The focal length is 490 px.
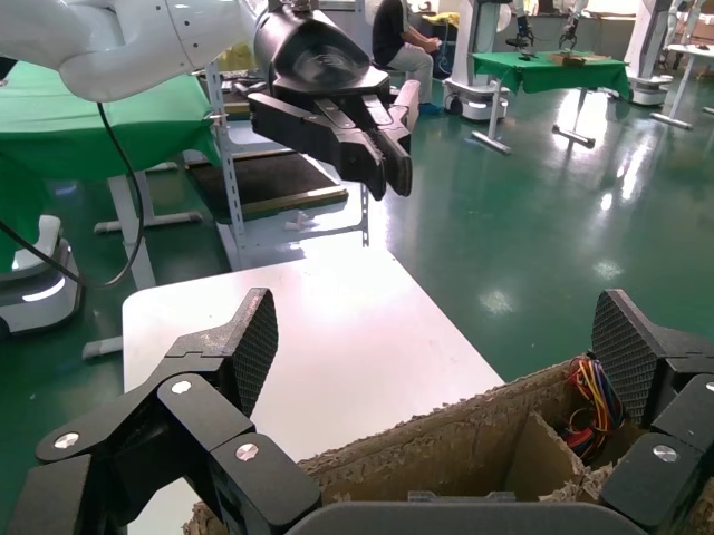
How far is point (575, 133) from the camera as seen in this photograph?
419.9 cm

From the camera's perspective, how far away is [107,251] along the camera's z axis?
245.9cm

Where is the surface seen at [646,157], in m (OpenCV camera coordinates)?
(2.342, -0.892, 3.723)

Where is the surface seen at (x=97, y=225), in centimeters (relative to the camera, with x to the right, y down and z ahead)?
(-131.6, -21.3, 261.6)

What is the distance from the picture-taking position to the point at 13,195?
145.1cm

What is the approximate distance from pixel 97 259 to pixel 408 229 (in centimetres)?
155.7

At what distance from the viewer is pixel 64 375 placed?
1.779 metres

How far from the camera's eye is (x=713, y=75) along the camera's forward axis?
20.320ft

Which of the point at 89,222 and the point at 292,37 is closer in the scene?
the point at 292,37

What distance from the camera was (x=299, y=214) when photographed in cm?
182.7

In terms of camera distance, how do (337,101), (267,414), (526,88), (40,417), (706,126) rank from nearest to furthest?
1. (337,101)
2. (267,414)
3. (40,417)
4. (526,88)
5. (706,126)

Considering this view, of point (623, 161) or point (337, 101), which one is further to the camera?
point (623, 161)

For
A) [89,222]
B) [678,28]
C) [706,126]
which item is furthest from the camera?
[678,28]

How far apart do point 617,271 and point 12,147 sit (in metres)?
2.461

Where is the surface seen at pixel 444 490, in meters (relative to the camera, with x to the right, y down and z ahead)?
(0.084, 0.214, 0.455)

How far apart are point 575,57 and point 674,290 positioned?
2254 millimetres

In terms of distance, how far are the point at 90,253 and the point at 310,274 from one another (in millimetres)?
1794

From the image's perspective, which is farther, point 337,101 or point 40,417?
point 40,417

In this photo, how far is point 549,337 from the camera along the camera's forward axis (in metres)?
1.935

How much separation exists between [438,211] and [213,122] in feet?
5.768

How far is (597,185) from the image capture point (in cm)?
326.0

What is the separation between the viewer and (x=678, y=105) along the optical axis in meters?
5.154

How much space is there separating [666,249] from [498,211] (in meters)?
0.965
